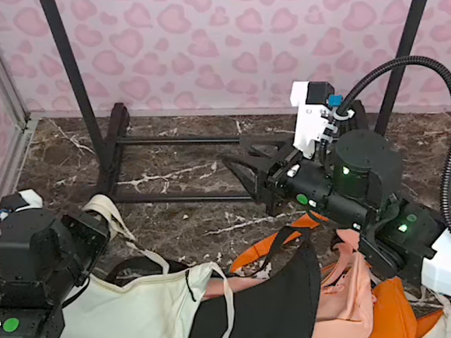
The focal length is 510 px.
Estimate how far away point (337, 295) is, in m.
0.884
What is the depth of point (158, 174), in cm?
111.7
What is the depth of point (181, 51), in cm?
113.9
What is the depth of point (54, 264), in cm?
58.4
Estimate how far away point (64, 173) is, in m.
1.125
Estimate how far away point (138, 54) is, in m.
1.149
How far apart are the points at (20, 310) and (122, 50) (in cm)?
71.4
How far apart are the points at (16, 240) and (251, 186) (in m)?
0.287
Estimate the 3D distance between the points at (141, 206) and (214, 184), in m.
0.161
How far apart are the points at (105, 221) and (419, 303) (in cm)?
57.4
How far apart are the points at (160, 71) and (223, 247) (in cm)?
43.8
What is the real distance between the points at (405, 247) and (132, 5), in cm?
76.6
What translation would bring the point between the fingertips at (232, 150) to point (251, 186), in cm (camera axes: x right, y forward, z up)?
2.6, -2.9, -4.8
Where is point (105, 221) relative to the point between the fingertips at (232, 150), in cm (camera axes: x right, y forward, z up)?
-18.3, 4.1, -10.2
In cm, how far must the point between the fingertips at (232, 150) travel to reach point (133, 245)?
21.6
